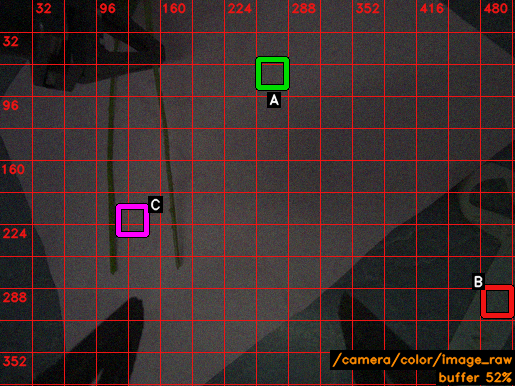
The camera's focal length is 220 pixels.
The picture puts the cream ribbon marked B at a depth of 17.5cm.
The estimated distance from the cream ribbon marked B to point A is 25.5cm.
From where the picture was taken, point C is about 26.4cm away.
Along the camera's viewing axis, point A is 22.7cm out.
